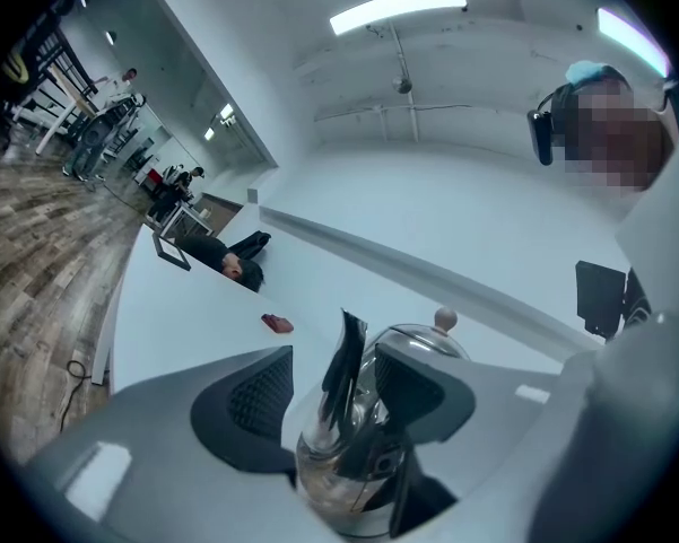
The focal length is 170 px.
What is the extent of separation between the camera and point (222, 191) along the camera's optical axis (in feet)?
11.653

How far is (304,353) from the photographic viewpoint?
531mm

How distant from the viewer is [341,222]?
1.436 metres

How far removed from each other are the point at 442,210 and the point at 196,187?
672.5 cm

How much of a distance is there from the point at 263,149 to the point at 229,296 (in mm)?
2522

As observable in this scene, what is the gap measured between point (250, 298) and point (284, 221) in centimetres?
155.1

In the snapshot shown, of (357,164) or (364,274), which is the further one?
(357,164)

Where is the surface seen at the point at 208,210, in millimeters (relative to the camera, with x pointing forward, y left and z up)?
(3383, 3155, 1444)

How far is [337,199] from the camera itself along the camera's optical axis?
1.618m

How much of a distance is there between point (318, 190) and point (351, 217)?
2.294 ft

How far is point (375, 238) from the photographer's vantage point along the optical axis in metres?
1.236

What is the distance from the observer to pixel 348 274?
4.449 feet

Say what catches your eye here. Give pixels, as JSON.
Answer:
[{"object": "spout", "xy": [344, 358]}]

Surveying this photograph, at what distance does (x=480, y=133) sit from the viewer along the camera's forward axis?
116.4cm

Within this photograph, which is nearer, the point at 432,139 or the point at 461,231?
the point at 461,231

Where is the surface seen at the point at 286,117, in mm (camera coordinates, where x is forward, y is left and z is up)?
(1927, 795, 2259)

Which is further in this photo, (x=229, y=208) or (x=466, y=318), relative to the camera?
(x=229, y=208)

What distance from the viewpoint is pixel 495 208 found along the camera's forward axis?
3.216 feet
